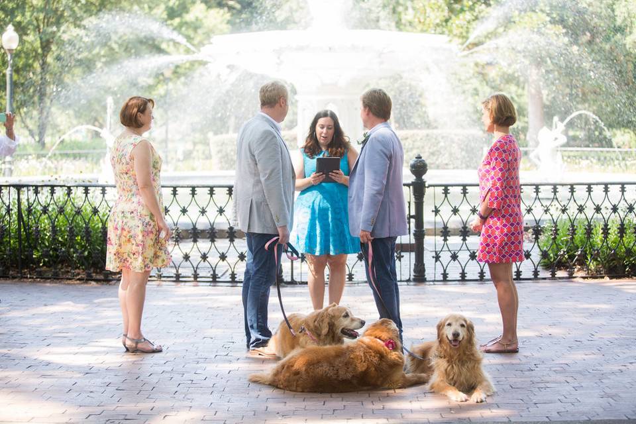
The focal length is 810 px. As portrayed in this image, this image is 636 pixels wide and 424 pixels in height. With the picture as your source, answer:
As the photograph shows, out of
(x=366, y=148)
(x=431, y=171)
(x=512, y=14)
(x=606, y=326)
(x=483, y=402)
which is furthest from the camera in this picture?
(x=512, y=14)

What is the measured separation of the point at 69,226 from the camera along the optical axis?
9.32 m

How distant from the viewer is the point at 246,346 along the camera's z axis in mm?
6234

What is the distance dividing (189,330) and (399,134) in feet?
74.2

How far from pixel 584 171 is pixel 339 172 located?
2223cm

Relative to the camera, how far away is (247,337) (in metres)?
6.18

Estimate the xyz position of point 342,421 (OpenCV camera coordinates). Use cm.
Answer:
(13, 116, 448)

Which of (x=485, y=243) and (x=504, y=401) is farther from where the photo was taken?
(x=485, y=243)

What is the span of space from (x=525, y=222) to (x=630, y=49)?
17.4 meters

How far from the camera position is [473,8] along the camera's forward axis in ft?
95.1

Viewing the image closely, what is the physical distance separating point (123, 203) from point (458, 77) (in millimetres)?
28512

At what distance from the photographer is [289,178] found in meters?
5.93

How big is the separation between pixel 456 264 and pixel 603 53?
19.8 meters

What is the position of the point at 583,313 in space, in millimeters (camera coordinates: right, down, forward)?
(2419, 927, 7414)

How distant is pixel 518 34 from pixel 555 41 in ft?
3.85

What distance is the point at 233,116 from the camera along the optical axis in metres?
38.6

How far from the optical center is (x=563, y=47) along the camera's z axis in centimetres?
2647

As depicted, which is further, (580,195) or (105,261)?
(580,195)

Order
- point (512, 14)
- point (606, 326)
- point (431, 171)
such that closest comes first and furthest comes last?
point (606, 326) < point (431, 171) < point (512, 14)

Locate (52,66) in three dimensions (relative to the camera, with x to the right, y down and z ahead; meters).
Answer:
(-10.50, -5.74, 32.09)

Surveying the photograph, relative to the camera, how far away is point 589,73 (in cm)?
2855

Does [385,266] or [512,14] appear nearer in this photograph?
[385,266]

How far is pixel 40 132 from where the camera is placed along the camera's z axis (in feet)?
114
